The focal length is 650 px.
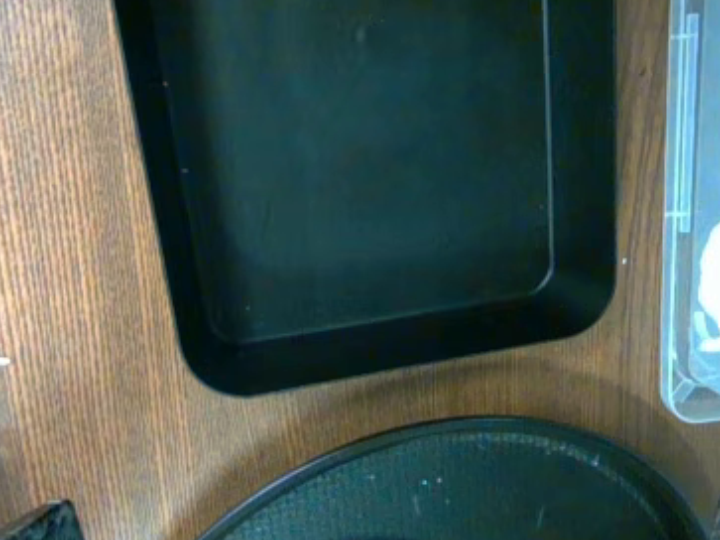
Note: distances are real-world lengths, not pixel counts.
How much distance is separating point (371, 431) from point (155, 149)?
0.16 m

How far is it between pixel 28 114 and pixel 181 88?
0.06m

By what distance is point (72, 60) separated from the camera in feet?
0.86

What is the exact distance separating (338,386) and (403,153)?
0.372ft

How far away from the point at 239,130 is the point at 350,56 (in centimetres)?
5.7

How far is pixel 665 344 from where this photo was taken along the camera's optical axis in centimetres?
34.1

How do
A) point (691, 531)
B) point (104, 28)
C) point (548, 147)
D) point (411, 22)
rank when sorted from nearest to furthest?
point (104, 28) → point (411, 22) → point (548, 147) → point (691, 531)

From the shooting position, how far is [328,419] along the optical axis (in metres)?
0.31

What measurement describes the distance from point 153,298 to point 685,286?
0.27 metres

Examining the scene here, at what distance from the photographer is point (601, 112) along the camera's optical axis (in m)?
0.29

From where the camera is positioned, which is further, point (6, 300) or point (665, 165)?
point (665, 165)

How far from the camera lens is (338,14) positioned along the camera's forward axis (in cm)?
27.6

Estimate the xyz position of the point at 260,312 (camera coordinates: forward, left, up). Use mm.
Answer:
(293, 44, -20)

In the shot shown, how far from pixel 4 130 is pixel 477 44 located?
0.20m

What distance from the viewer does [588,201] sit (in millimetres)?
299

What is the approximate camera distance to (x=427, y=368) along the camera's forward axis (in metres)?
0.32

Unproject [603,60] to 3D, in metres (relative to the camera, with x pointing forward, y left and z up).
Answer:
(0.282, -0.108, 0.092)

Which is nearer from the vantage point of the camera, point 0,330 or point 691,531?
point 0,330

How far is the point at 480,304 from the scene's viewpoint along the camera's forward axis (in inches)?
12.39

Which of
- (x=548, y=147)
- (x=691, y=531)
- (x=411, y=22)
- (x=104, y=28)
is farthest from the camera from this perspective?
(x=691, y=531)

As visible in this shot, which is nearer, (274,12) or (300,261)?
(274,12)

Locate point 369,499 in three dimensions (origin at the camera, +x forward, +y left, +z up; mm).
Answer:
(322, -5, -116)

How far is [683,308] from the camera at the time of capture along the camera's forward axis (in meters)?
0.34
